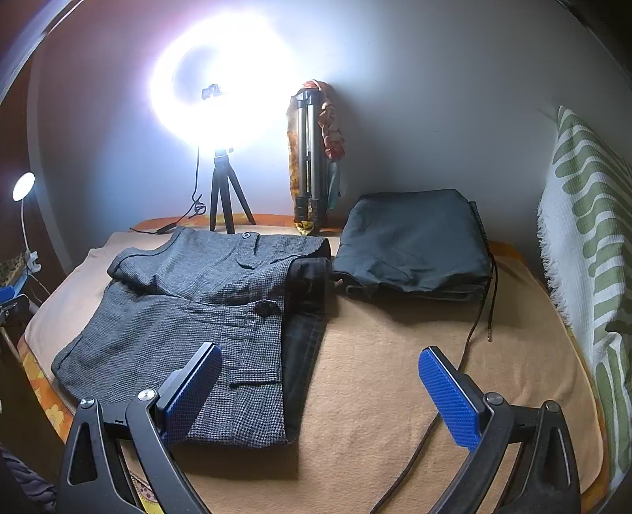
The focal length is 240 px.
Question: depth check: the spot at pixel [449, 152] vs the spot at pixel [431, 468], which is farther
Answer in a sentence.
Answer: The spot at pixel [449, 152] is farther.

Question: Which would the camera see as farther away: the spot at pixel [233, 426] or the spot at pixel [419, 78]? Tell me briefly.
Answer: The spot at pixel [419, 78], by depth.

Question: What is the Euclidean distance between the spot at pixel [375, 199] and the spot at pixel [130, 298]? Use mm. Answer in a sentence.
Answer: It comes to 508 millimetres.

Question: Depth to the spot at pixel [375, 199], please. Use mm. Tell me briefly.
Answer: Around 483 millimetres.

Question: What's the camera's distance to the spot at pixel [130, 298]? Use mm. Answer in a sentence.
Answer: It's about 329 millimetres away.

